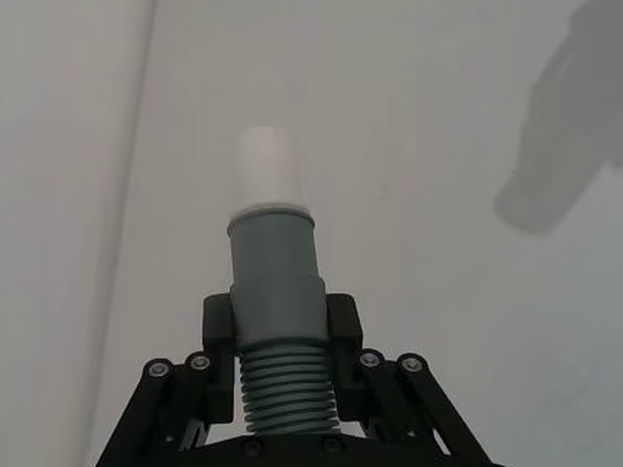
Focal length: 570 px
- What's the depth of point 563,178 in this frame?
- about 23.8 cm
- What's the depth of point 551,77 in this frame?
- about 25.9 cm
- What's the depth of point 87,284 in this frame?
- about 40.5 cm
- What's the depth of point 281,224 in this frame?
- about 15.2 cm
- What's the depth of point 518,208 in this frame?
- about 24.0 cm
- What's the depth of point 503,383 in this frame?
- about 21.4 cm
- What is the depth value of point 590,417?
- about 19.8 cm
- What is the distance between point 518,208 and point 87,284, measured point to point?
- about 30.2 cm
